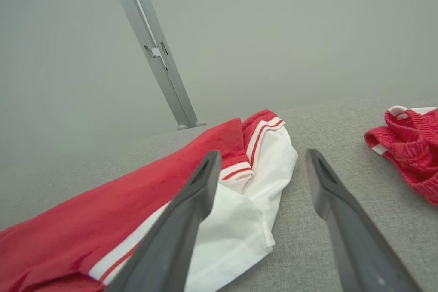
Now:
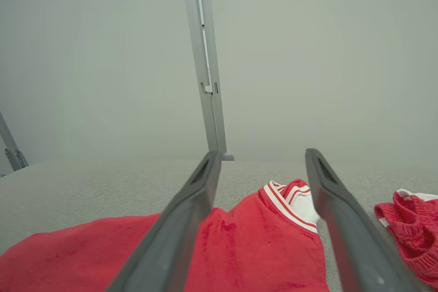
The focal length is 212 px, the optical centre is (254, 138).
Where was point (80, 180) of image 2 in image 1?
[23, 188]
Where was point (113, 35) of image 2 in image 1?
[24, 10]
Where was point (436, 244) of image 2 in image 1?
out of view
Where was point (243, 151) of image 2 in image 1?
[216, 115]
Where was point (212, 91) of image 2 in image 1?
[161, 54]
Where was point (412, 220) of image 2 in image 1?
[414, 137]
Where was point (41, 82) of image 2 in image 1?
out of view
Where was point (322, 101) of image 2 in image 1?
[288, 39]
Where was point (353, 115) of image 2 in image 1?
[325, 49]
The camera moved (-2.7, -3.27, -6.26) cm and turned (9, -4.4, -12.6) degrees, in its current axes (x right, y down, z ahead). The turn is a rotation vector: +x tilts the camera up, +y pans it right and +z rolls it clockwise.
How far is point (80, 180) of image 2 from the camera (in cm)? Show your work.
Match in image 1: (23, 188)
Lens distortion: too large to triangulate
Depth ≈ 43.0 cm
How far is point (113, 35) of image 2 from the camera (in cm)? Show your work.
Match in image 1: (24, 10)
Lens distortion: too large to triangulate
Depth ≈ 70.1 cm
